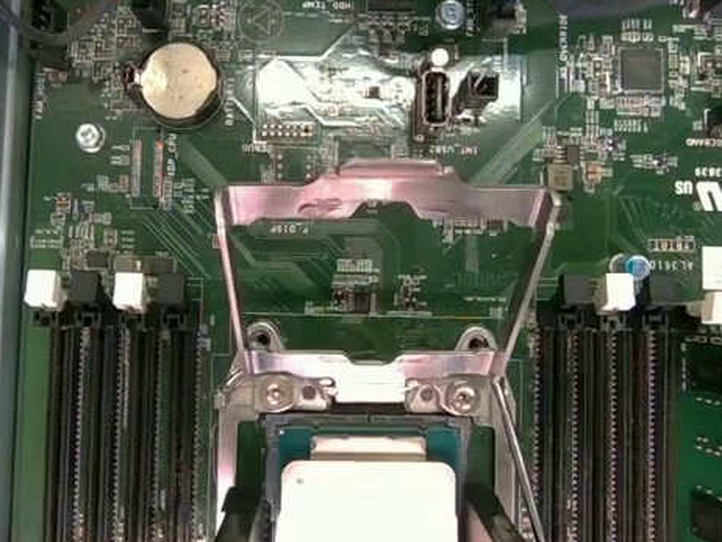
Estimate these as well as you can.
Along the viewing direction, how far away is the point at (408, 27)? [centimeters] The camera is 16.5 centimeters from the point at (408, 27).
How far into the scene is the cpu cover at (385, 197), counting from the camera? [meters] That's 0.162 meters.
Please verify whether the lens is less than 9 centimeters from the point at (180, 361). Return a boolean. False
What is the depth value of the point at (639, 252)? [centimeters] Roughly 16.7 centimeters.
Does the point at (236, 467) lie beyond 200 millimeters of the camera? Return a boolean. False
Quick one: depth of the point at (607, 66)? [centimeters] The camera is 16.8 centimeters from the point at (607, 66).
